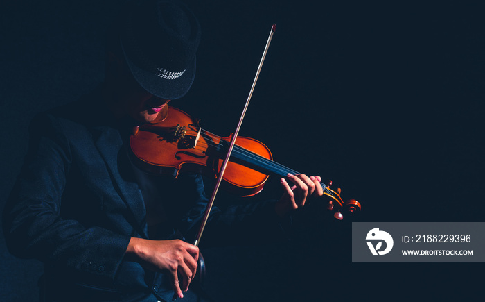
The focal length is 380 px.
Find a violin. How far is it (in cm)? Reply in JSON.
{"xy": [210, 153], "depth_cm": 108.8}
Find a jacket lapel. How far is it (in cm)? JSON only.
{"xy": [120, 183], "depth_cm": 95.8}
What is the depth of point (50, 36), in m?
1.24
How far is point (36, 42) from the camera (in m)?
1.23
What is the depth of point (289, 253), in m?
1.45
